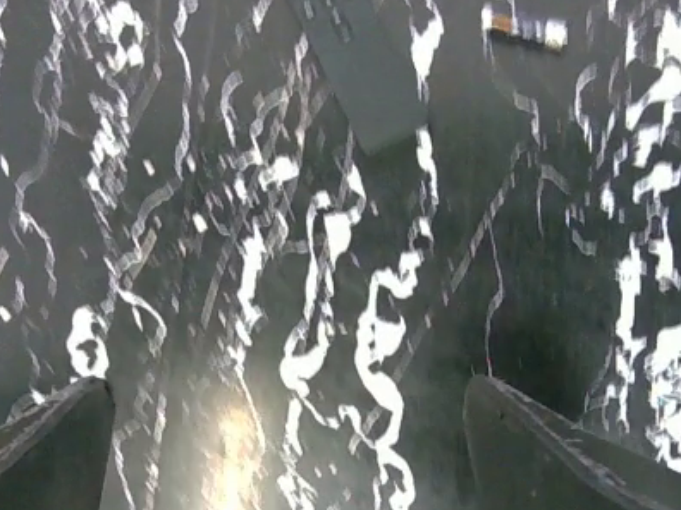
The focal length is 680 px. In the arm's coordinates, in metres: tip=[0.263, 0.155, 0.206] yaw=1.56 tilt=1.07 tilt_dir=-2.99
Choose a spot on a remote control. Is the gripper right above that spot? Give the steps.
Remote control: pixel (374, 83)
Going straight down, the gripper lands at: (413, 412)
Offset right in the image ≈ -0.013 m
Offset up in the image ≈ 0.176 m
Image right, in the arm's axes = (cos(yaw), sin(yaw)) = (cos(1.56), sin(1.56)) = (0.011, 1.000)
Image up, in the arm's axes = (-sin(yaw), cos(yaw)) = (-1.000, 0.011)
Move = offset right × image right + offset up × image up = -0.013 × (0.011, 1.000) + 0.176 × (-1.000, 0.011) = (-0.176, -0.011) m
Goal = tip + move = (0.263, 0.155) + (-0.176, -0.011) = (0.087, 0.144) m
Length of the move = √((-0.176)² + (-0.011)²) = 0.176 m
Lined up (within 0.02 m)? 0.176 ≥ 0.02, so no
